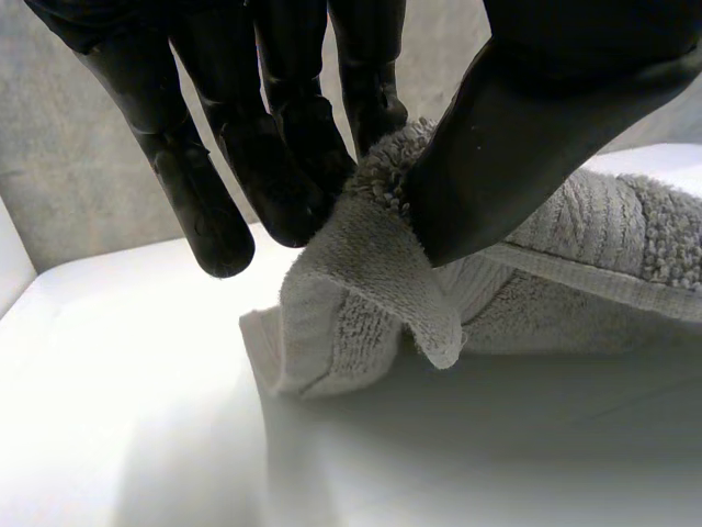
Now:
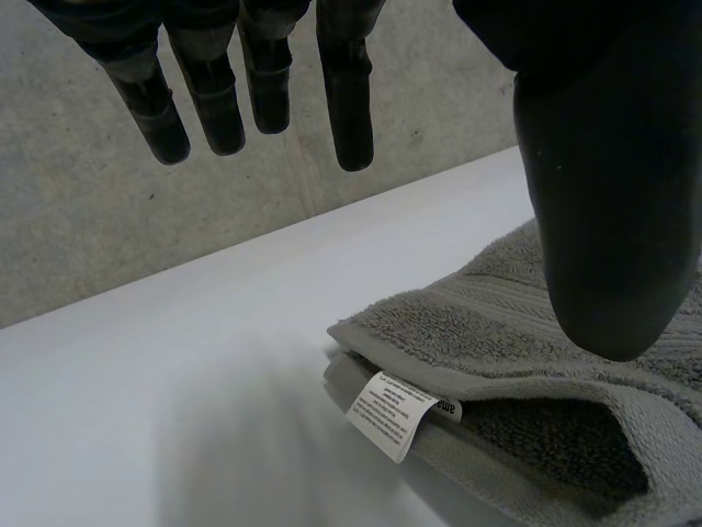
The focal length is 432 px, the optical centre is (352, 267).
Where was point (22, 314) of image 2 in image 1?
[150, 239]
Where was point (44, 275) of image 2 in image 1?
[171, 210]
